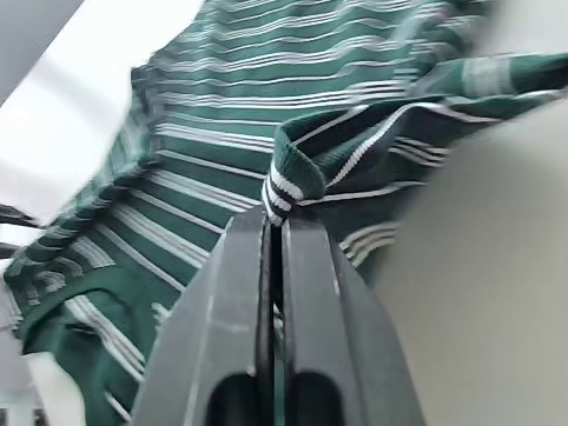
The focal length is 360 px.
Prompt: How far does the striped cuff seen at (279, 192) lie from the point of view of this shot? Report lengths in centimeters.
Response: ~8.6 cm.

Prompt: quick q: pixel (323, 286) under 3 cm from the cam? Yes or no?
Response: No.

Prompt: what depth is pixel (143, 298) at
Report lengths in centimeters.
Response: ~22.9 cm.

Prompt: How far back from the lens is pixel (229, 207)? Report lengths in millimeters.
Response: ~217 mm.

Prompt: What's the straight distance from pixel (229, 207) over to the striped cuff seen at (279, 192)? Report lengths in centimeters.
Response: ~13.4 cm.

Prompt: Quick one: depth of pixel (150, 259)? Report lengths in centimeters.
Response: ~24.3 cm.

